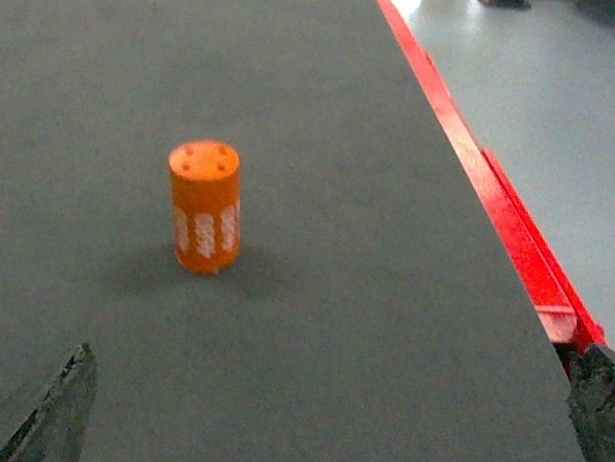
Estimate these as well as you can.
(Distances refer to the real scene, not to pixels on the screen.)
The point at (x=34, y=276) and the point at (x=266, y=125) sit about 29.0 cm from each other.
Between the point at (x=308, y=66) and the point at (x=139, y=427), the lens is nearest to the point at (x=139, y=427).
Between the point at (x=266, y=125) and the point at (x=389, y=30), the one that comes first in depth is the point at (x=266, y=125).
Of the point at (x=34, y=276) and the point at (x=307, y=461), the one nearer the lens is the point at (x=307, y=461).
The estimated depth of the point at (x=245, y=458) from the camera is 29.8 cm.
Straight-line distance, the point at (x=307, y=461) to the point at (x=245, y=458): 3.2 cm.
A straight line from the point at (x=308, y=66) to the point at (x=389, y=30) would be 20.6 cm long.
